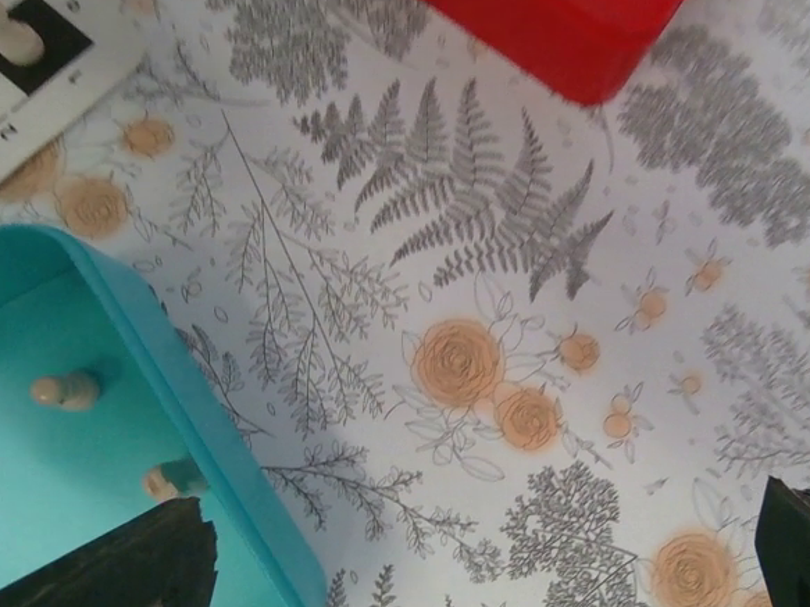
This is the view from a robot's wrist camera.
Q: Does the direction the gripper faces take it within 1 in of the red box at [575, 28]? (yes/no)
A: no
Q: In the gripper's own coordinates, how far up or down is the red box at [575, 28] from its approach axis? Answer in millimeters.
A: up: 74 mm
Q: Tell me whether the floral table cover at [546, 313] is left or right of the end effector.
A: right
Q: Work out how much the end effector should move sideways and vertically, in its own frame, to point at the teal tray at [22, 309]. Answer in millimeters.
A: left: 200 mm, down: 31 mm
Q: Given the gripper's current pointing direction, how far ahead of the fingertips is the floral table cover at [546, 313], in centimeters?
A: 18.6 cm
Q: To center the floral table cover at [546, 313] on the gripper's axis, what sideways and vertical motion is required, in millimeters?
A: right: 22 mm, down: 48 mm
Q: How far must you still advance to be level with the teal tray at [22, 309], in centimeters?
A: 14.8 cm
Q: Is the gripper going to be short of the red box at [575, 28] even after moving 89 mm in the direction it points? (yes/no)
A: yes
